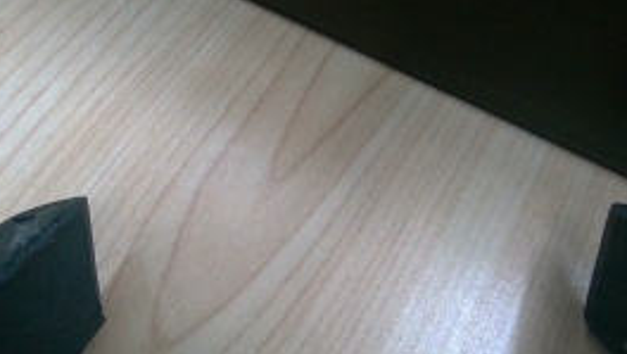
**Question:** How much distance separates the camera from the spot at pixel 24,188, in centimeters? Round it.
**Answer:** 10 cm

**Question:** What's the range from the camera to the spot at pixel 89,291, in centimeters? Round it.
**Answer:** 8 cm

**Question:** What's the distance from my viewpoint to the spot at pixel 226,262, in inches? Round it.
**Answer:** 4 in

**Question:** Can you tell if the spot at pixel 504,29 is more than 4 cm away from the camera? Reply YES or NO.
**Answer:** YES

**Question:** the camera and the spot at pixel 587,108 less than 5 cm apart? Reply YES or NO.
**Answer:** NO

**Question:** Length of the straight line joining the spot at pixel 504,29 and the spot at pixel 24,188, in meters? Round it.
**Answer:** 0.10 m

